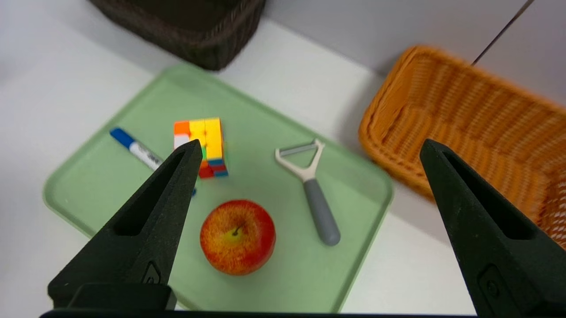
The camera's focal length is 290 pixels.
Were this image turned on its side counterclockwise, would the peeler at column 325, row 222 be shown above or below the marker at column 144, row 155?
above
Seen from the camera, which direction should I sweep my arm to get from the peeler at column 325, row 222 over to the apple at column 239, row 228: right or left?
left
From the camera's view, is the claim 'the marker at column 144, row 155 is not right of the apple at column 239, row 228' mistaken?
no
